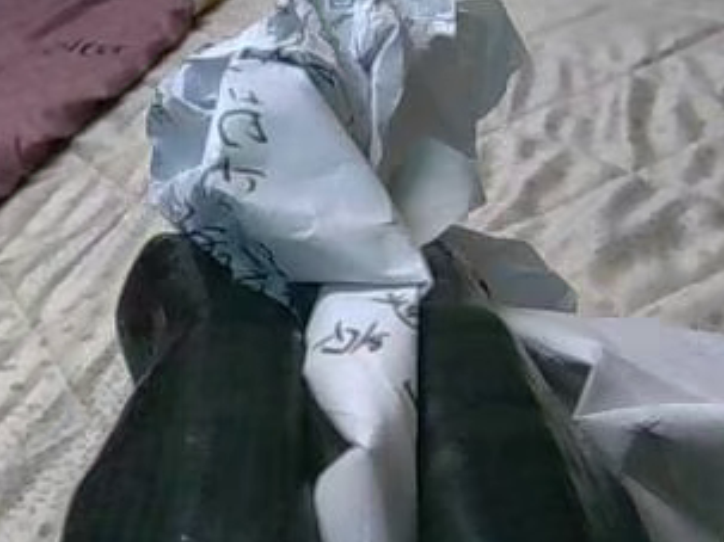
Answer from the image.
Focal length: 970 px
d(the surface at <529, 206>, the surface at <419, 68>) ... 16 in.
3D distance between the surface at <701, 450> and the surface at <557, 192> ... 17 in.
estimated depth of the surface at <586, 58> ... 26 in.
more distant of the surface at <557, 192> / the surface at <419, 68> ... The surface at <557, 192>.
the surface at <701, 450> depth (from camera) ... 3 in.
nearer of the surface at <87, 156> and the surface at <529, 206> ... The surface at <529, 206>.
